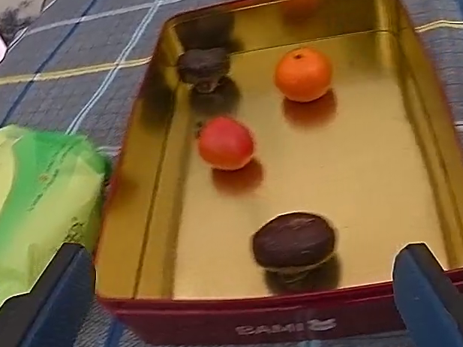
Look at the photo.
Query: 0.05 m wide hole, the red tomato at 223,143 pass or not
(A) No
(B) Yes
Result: B
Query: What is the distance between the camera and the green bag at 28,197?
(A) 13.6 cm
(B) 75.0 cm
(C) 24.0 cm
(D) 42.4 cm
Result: C
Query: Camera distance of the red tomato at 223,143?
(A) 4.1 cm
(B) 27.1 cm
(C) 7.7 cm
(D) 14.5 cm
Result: B
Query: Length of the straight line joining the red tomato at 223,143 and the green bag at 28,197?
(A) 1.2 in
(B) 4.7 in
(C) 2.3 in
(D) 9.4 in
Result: B
